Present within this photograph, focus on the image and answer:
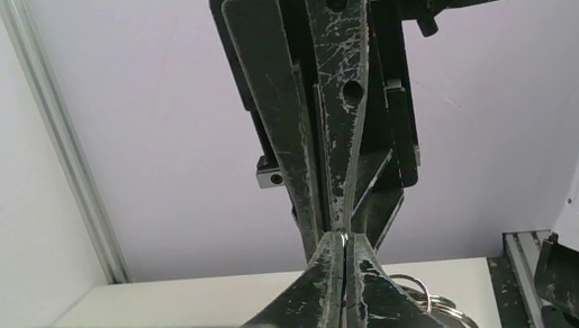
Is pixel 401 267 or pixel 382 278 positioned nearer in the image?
pixel 382 278

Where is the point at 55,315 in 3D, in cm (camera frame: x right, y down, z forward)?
(-38.0, 25.0, 83.6)

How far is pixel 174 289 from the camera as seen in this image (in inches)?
33.57

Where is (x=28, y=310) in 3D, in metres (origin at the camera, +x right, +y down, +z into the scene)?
(-0.400, 0.228, 0.792)

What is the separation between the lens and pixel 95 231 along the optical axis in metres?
0.94

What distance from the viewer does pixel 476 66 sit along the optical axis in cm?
69.5

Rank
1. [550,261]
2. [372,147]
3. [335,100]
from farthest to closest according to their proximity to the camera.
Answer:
1. [550,261]
2. [372,147]
3. [335,100]

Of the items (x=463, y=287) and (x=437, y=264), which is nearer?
(x=463, y=287)

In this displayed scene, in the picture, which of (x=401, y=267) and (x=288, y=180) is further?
(x=401, y=267)

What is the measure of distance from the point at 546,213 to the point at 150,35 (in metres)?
0.70

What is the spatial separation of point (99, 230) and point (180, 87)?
12.63 inches

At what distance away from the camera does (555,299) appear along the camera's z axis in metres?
0.43

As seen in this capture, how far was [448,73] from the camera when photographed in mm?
708

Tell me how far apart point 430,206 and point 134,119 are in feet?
1.70

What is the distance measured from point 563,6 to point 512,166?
24.3 cm

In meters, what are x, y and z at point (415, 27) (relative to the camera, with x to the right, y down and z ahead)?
(0.184, -0.198, 0.697)

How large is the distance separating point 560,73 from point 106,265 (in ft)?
2.80

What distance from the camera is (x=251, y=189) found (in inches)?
33.60

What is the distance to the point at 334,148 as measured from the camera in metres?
0.17

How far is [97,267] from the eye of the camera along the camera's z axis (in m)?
0.94

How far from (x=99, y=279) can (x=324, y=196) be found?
872 mm

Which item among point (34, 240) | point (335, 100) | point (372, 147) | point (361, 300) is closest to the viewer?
point (361, 300)

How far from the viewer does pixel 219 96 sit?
81.3 centimetres
